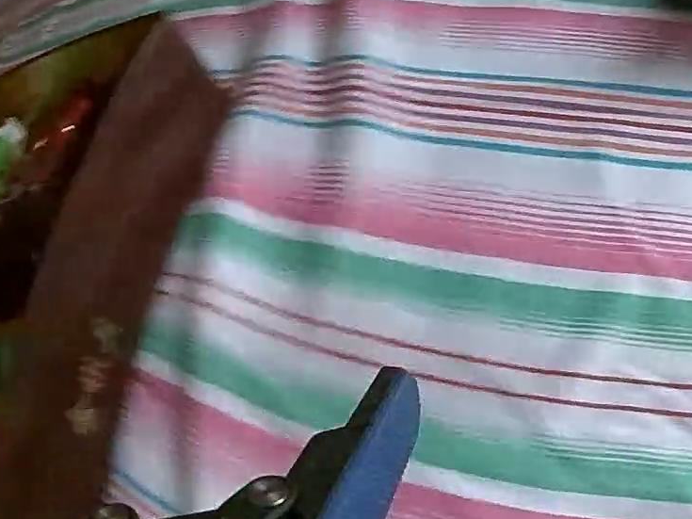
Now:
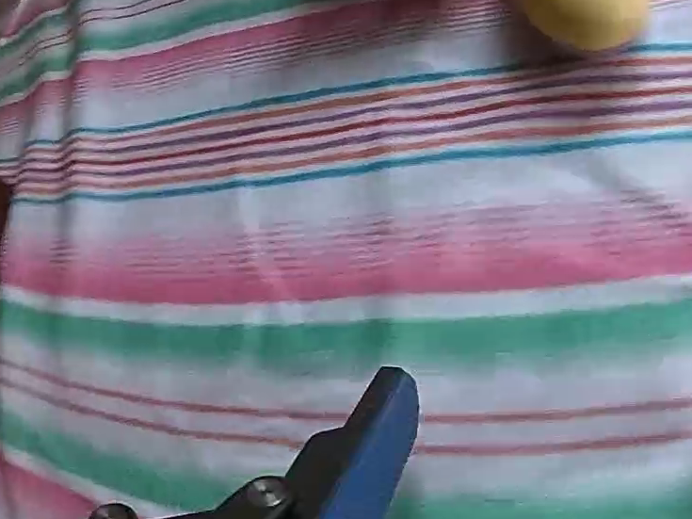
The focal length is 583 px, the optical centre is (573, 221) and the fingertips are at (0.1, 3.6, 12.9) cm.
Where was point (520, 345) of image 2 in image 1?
out of view
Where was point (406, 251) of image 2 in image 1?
out of view
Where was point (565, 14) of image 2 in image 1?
out of view
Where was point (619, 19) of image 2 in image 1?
out of view
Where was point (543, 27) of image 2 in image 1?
out of view
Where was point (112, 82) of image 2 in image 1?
[397, 21]
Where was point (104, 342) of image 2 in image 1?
[397, 286]
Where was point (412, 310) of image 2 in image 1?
out of view
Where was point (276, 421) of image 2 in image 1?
[666, 392]
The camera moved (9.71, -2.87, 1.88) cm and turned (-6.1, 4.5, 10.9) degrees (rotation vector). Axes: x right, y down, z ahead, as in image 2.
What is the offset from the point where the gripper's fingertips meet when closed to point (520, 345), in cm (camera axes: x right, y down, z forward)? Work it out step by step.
In image 1: out of view, so can't triangulate
Depth by eye ≈ 13.9 cm
Right of the camera = (x - centre x) × depth / focal length = (520 - 573) × 13.9 / 583 = -1.3 cm
Down from the camera = (y - centre y) × depth / focal length = (345 - 221) × 13.9 / 583 = 3.0 cm
Offset = (right, down, depth) - fingertips = (-1.3, 3.0, 13.9) - (0.1, 3.6, 12.9) = (-1.4, -0.6, 1.0) cm
Between the fingers? maybe
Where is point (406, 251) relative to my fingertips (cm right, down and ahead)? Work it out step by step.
In image 1: out of view, so can't triangulate
Depth by eye ≈ 15.1 cm
Right of the camera = (x - centre x) × depth / focal length = (406 - 573) × 15.1 / 583 = -4.3 cm
Down from the camera = (y - centre y) × depth / focal length = (251 - 221) × 15.1 / 583 = 0.8 cm
Offset = (right, down, depth) - fingertips = (-4.3, 0.8, 15.1) - (0.1, 3.6, 12.9) = (-4.4, -2.8, 2.2) cm
Between the fingers? no
